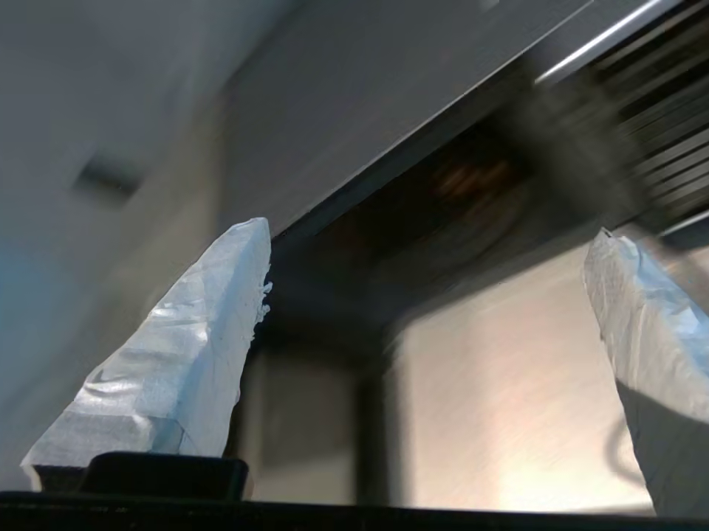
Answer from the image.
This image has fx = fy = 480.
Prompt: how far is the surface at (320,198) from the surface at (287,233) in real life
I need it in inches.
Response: Estimated: 1.9 inches.

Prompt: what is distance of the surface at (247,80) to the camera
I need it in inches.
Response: About 23.7 inches from the camera.

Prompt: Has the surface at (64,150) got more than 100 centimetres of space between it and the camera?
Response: No

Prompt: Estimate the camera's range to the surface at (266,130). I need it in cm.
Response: Close to 50.5 centimetres.

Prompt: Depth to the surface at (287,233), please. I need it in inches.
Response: About 16.2 inches from the camera.

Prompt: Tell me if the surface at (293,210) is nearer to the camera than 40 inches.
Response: Yes

